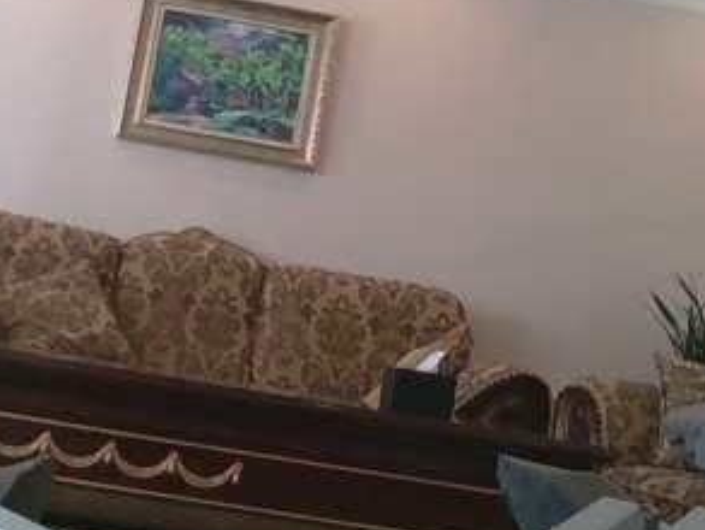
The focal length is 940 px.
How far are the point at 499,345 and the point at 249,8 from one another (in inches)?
67.44

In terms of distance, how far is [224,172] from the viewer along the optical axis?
3.795 metres

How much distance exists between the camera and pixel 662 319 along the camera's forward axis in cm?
403.2

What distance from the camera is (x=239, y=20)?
3852mm

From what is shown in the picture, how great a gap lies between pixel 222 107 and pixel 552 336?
64.12 inches

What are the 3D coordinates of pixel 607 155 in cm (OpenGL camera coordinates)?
(104.6, 45.7, -407.5)

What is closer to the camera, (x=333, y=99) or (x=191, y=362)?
(x=191, y=362)

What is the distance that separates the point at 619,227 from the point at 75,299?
7.353 feet

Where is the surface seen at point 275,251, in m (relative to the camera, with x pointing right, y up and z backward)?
(-0.317, 0.053, -3.795)

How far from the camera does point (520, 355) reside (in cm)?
390.9

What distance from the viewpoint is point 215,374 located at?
10.512 ft

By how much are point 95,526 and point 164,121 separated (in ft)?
5.772

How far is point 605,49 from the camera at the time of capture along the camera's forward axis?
13.544 feet

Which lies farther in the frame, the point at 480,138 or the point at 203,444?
the point at 480,138

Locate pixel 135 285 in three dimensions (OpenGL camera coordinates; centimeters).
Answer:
(-79.6, -7.5, -339.0)

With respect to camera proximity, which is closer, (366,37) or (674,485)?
(674,485)

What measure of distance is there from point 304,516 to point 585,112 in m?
2.880

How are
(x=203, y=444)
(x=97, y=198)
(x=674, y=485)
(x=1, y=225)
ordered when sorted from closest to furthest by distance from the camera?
(x=203, y=444), (x=674, y=485), (x=1, y=225), (x=97, y=198)

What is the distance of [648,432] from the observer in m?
2.600

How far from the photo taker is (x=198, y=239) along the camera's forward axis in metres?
3.544

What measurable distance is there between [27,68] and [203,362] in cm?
145.7

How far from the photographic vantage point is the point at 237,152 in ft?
12.481

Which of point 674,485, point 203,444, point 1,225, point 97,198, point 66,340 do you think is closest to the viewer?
point 203,444
